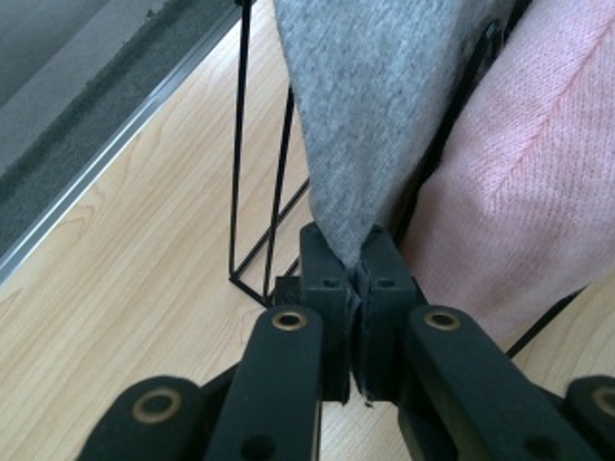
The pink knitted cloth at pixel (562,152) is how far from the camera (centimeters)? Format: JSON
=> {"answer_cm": 10.5}
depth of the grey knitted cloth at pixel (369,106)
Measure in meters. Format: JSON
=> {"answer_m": 0.082}
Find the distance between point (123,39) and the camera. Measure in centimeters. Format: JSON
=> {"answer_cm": 124.5}
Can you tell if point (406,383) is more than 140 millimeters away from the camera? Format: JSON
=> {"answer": false}
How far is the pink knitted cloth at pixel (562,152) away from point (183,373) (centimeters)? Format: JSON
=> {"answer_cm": 24.5}
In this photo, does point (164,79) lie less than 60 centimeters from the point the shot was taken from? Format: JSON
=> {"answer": false}
